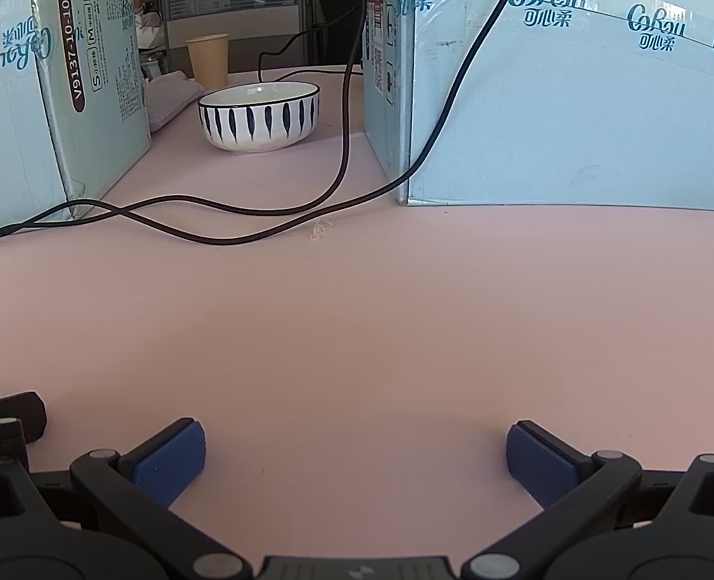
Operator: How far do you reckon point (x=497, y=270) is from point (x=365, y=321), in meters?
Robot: Approximately 0.08m.
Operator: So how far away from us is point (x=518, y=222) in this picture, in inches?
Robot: I'd say 11in.
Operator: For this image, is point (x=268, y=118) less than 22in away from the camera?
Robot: yes
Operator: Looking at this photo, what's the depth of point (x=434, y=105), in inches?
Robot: It's 10in away.
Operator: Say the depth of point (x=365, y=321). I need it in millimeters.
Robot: About 209mm.
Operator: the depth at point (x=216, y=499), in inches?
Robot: That's 5in.
